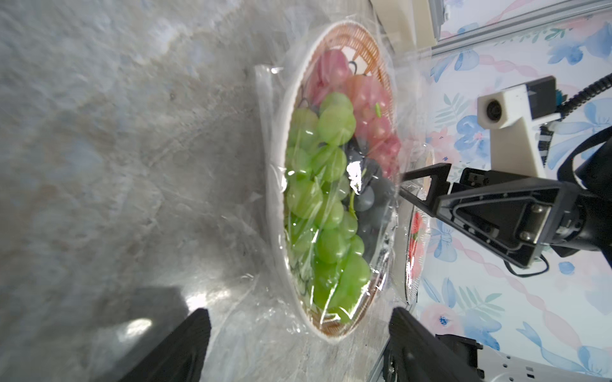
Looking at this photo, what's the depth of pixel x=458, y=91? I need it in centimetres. roughly 68.4 centimetres
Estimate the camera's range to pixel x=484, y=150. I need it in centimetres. roughly 64.9 centimetres
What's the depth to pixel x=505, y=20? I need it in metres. roughly 0.593 metres
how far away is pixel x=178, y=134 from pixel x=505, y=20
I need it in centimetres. roughly 90.5 centimetres
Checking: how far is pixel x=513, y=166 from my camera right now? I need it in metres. roughly 0.206 metres
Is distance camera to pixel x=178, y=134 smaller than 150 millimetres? yep
